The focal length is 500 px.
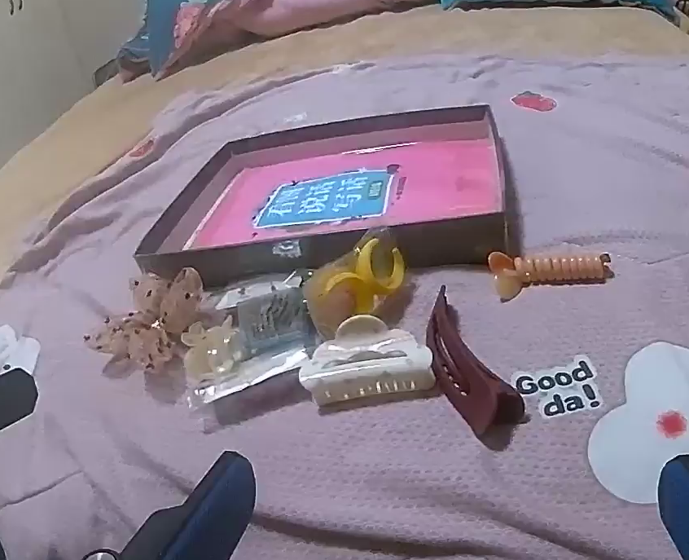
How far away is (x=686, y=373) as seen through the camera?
0.227m

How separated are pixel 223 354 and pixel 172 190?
0.328m

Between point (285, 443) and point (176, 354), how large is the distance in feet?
0.409

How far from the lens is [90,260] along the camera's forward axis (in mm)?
516

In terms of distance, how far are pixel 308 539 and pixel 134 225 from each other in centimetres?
42.8

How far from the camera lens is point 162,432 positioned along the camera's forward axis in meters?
0.296

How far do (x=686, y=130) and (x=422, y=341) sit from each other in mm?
383

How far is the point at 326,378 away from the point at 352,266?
73 mm

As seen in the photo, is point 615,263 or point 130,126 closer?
point 615,263

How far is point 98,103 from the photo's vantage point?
144.1 cm

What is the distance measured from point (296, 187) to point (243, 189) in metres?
0.070

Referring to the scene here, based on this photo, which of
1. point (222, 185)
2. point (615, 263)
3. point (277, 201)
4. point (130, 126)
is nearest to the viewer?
point (615, 263)

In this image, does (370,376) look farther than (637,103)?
No

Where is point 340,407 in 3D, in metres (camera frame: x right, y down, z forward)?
(-0.003, 0.072, 0.282)

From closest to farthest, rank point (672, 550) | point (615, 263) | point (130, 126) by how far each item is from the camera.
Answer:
point (672, 550)
point (615, 263)
point (130, 126)

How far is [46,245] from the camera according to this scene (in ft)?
1.819

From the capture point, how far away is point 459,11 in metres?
1.145

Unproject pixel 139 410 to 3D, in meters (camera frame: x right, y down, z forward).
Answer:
(-0.145, 0.085, 0.317)

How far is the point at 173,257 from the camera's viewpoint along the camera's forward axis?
0.389 meters

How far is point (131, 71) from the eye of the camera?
5.179ft

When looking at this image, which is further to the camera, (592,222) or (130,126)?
(130,126)

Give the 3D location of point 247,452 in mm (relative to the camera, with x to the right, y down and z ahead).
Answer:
(-58, 96, 271)

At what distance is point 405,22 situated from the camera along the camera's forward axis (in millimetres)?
1147
